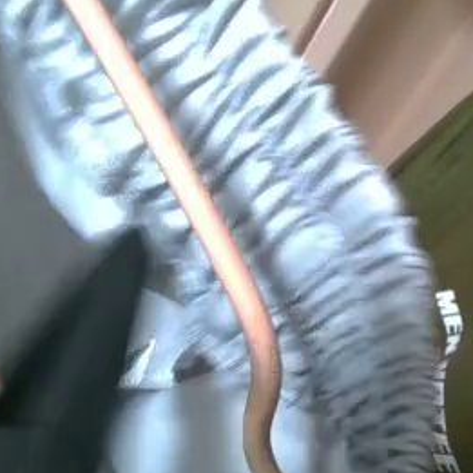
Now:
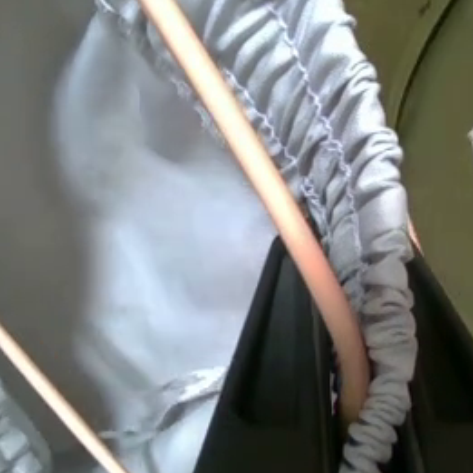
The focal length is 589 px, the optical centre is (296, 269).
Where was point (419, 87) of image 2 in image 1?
out of view
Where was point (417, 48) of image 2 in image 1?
out of view
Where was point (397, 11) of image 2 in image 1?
out of view
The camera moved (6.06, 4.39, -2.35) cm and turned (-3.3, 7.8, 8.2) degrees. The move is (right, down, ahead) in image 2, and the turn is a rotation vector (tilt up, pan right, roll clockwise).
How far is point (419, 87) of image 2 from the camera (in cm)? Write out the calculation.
Same point in image 1: out of view, so can't triangulate
Depth by eye ≈ 37.3 cm
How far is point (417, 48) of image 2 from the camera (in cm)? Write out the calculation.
Same point in image 1: out of view, so can't triangulate
Depth by eye ≈ 37.2 cm
